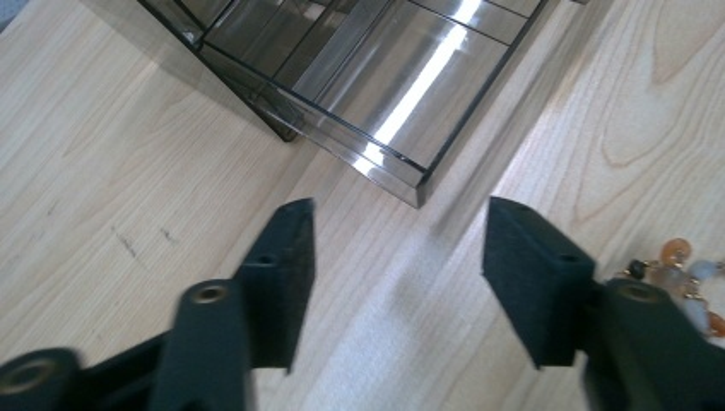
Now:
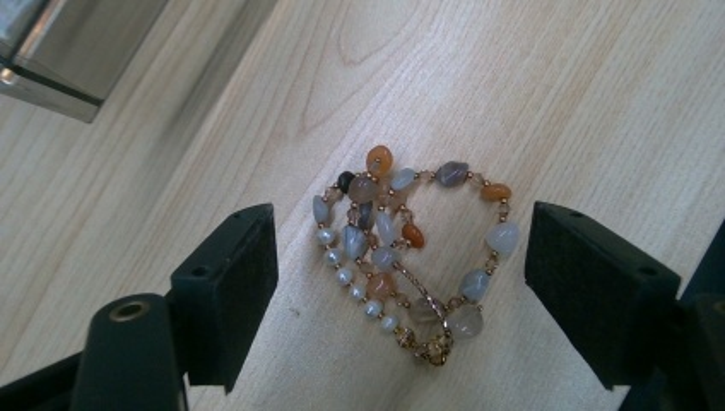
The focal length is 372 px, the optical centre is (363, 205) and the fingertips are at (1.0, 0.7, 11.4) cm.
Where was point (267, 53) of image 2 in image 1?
[535, 155]
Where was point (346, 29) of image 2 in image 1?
[608, 138]
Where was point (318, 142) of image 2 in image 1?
[594, 231]
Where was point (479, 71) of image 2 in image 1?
out of view
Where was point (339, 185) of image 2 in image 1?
[632, 272]
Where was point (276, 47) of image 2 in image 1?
[542, 150]
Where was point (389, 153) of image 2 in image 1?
[687, 245]
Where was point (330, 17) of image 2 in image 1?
[592, 128]
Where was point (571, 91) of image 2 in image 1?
out of view
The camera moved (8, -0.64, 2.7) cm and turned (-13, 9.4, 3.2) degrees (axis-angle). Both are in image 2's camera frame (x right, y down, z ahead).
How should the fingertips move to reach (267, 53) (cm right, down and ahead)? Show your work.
Match in image 1: (535, 155)
Lens distortion: small
With the camera's turn undone = (535, 155) rotated by (13, -9.4, -3.2) degrees = (468, 62)
Disparity in x = 468 − 267 = 201 px
Pixels from centre = 468 − 363 = 105 px
Depth = (focal length × move right − pixels from centre × move ahead) / disparity = (372 × 8 − 105 × 2.7) / 201 = (2976 − 283.5) / 201 = 2692.5 / 201 = 13.4 cm
Right of the camera = (x − centre x) × depth / focal length = (267 − 363) × 13.4 / 372 = -3.5 cm
Down from the camera = (y − centre y) × depth / focal length = (53 − 205) × 13.4 / 372 = -5.5 cm
Offset = (right, down, depth) − fingertips = (-3.5, -5.5, 13.4) − (1.0, 0.7, 11.4) = (-4.5, -6.2, 2.0) cm
Is that point where the fingertips would close? no
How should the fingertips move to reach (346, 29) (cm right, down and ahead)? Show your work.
Match in image 1: (608, 138)
Lens distortion: small
With the camera's turn undone = (608, 138) rotated by (13, -9.4, -3.2) degrees = (535, 44)
Disparity in x = 535 − 346 = 189 px
Pixels from centre = 535 − 363 = 172 px
Depth = (focal length × move right − pixels from centre × move ahead) / disparity = (372 × 8 − 172 × 2.7) / 189 = (2976 − 464.4) / 189 = 2511.6 / 189 = 13.3 cm
Right of the camera = (x − centre x) × depth / focal length = (346 − 363) × 13.3 / 372 = -0.6 cm
Down from the camera = (y − centre y) × depth / focal length = (29 − 205) × 13.3 / 372 = -6.3 cm
Offset = (right, down, depth) − fingertips = (-0.6, -6.3, 13.3) − (1.0, 0.7, 11.4) = (-1.6, -7.0, 1.9) cm
Is that point where the fingertips would close? no
